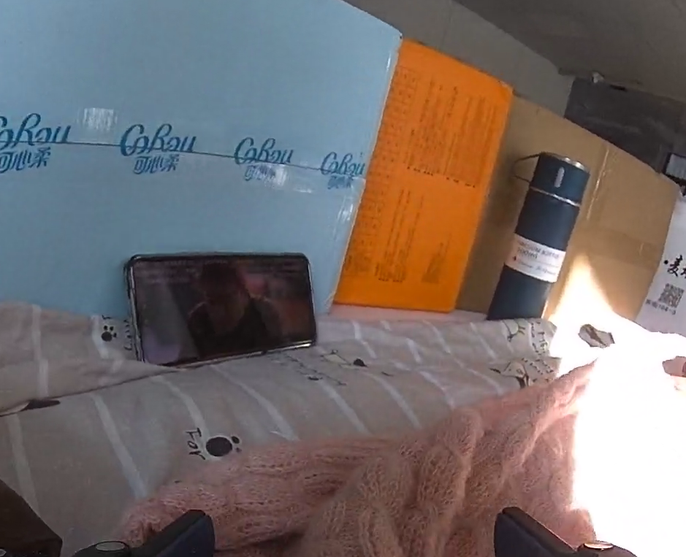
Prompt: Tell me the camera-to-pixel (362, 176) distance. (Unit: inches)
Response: 18.2 inches

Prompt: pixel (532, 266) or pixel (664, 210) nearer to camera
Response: Pixel (532, 266)

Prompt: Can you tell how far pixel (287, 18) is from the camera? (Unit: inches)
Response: 13.7 inches

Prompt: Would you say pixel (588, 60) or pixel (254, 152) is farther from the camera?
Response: Pixel (588, 60)

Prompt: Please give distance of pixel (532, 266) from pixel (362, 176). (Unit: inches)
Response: 9.4 inches

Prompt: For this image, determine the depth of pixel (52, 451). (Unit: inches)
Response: 7.9 inches

